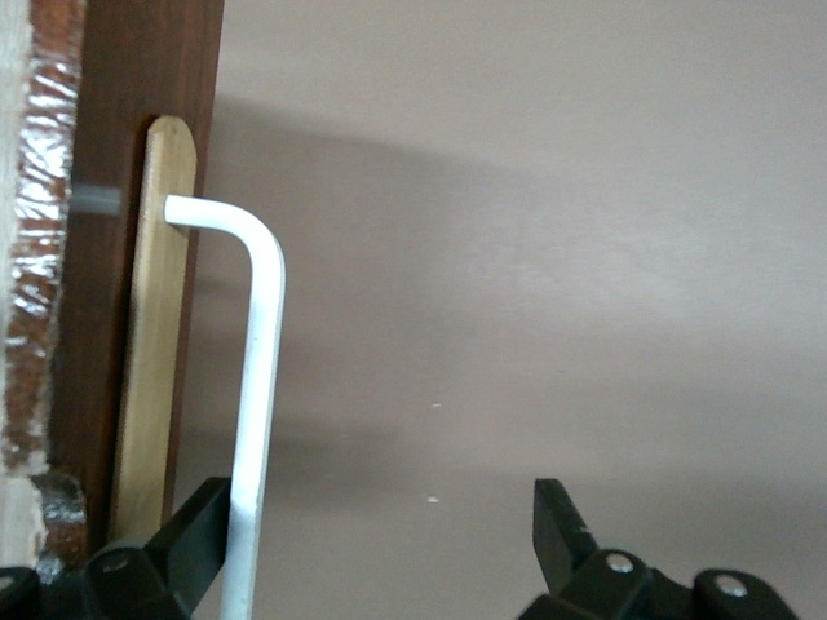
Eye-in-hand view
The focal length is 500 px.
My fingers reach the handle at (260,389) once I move 3 centimetres left, 5 centimetres up and 3 centimetres back.
